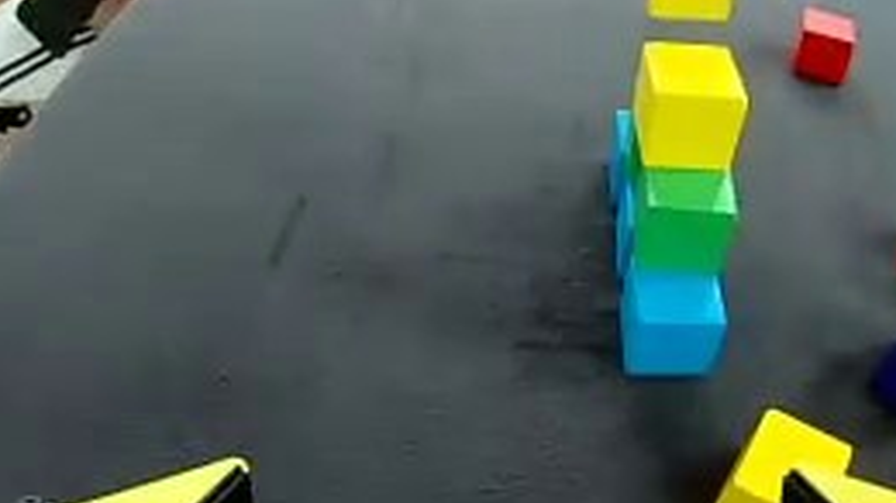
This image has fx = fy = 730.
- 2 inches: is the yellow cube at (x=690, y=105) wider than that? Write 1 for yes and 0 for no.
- 0
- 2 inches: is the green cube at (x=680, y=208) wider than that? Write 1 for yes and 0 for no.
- 0
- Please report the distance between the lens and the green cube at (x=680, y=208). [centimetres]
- 22.3 centimetres
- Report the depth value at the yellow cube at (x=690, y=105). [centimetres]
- 21.9 centimetres
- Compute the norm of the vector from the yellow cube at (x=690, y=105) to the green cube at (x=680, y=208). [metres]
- 0.032 metres
